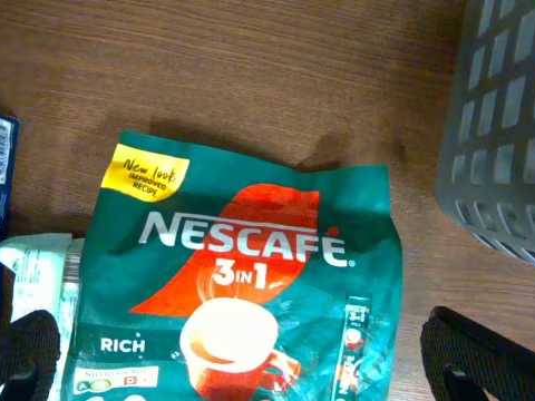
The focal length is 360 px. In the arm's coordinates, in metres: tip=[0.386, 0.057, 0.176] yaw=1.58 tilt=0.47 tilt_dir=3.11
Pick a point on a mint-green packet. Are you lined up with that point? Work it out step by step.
Mint-green packet: pixel (241, 267)
Going straight down, the gripper lands at: (242, 260)
Gap right in the image ≈ -0.001 m
Gap up in the image ≈ -0.004 m
Image right, in the arm's axes = (cos(yaw), sin(yaw)) = (cos(1.58), sin(1.58)) = (-0.009, 1.000)
Image up, in the arm's axes = (-sin(yaw), cos(yaw)) = (-1.000, -0.009)
Move = gap right · image right + gap up · image up = -0.001 · (-0.009, 1.000) + (-0.004) · (-1.000, -0.009) = (0.004, -0.001) m
Goal = tip + move = (0.386, 0.057) + (0.004, -0.001) = (0.390, 0.056) m
Distance to move = √(0.004² + (-0.001)²) = 0.004 m
Lined up (within 0.02 m)? 0.004 < 0.02, so yes
